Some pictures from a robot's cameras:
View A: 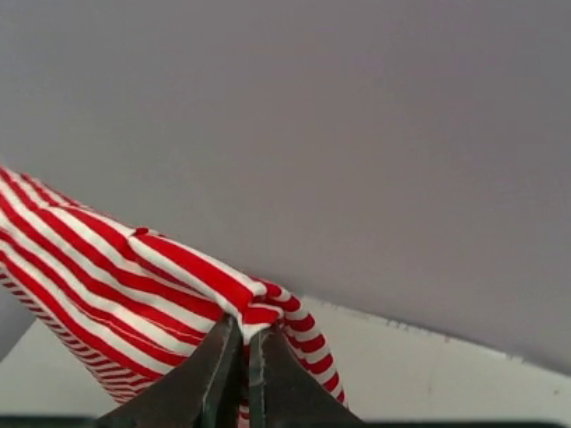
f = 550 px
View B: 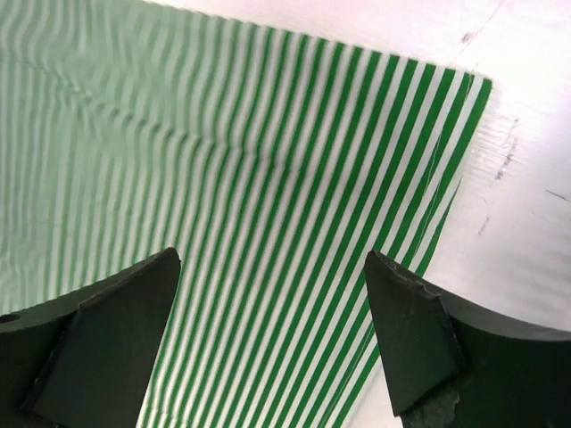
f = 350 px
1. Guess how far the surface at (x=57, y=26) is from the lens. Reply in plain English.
From where the picture was taken, the surface at (x=57, y=26) is about 8.5 inches away.
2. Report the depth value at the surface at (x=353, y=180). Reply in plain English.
The distance from the camera to the surface at (x=353, y=180) is 8.1 inches.
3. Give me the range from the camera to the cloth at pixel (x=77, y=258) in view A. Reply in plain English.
From where the picture was taken, the cloth at pixel (x=77, y=258) in view A is about 7.6 inches away.
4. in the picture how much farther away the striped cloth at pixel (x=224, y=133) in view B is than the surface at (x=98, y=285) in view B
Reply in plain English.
The depth offset of the striped cloth at pixel (x=224, y=133) in view B relative to the surface at (x=98, y=285) in view B is 4.5 inches.
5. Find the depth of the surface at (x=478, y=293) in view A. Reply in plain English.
The range from the camera to the surface at (x=478, y=293) in view A is 23.4 inches.
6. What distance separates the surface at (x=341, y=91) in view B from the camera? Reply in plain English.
The camera is separated from the surface at (x=341, y=91) in view B by 7.5 inches.
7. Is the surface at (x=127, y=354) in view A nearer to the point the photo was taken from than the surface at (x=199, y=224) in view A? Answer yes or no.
Yes.
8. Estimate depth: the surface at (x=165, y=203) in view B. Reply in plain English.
From where the picture was taken, the surface at (x=165, y=203) in view B is about 9.4 inches away.
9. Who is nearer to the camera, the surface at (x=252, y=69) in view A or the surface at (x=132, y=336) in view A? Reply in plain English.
The nearer to the camera, of the surface at (x=252, y=69) in view A and the surface at (x=132, y=336) in view A, is the surface at (x=132, y=336) in view A.
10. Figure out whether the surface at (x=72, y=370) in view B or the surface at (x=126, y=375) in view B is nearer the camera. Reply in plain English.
The nearer to the camera, of the surface at (x=126, y=375) in view B and the surface at (x=72, y=370) in view B, is the surface at (x=72, y=370) in view B.
